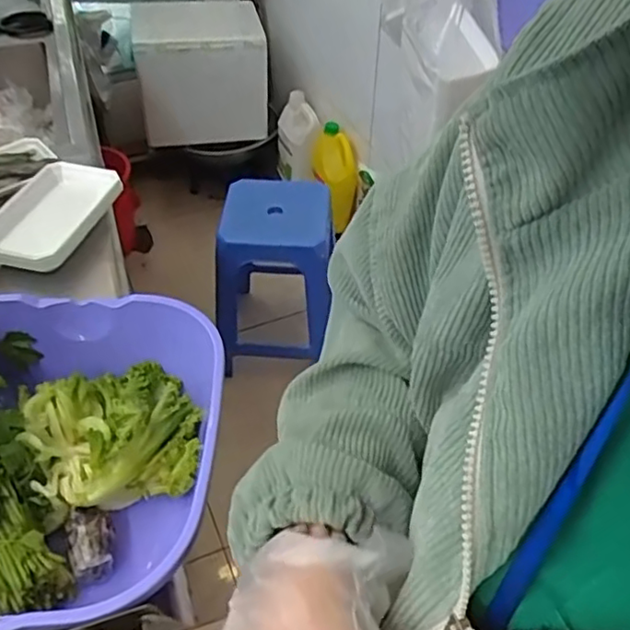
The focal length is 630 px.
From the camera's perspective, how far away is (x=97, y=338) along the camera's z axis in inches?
25.14

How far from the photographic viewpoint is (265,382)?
1.615 m

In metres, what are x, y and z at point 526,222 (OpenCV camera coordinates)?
(0.077, -0.034, 0.229)

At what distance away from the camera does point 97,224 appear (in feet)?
2.697

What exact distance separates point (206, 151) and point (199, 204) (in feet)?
0.702

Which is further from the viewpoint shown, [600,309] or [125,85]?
[125,85]

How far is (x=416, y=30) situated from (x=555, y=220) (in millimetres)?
882

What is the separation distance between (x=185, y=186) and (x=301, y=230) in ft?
3.080

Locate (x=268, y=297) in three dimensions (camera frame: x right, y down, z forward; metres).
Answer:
(-0.143, -0.052, 1.932)

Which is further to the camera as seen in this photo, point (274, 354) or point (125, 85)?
point (125, 85)

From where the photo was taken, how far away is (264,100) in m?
1.977

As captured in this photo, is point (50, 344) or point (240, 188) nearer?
point (50, 344)

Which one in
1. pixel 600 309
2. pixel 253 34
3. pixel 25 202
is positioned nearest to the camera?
pixel 600 309

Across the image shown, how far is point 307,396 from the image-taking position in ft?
1.272

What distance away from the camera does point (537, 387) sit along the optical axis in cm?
22.5

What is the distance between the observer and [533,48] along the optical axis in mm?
258

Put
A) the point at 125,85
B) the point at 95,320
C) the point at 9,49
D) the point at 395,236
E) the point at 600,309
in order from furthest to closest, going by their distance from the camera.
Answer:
the point at 125,85
the point at 9,49
the point at 95,320
the point at 395,236
the point at 600,309

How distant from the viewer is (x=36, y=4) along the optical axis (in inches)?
67.29

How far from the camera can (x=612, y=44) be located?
7.38 inches

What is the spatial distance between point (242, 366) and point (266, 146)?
876 millimetres

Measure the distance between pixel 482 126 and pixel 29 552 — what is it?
0.456 metres

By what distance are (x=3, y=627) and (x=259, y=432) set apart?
1156 millimetres

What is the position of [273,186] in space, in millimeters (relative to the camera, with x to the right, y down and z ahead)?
(-105, -320, 1568)
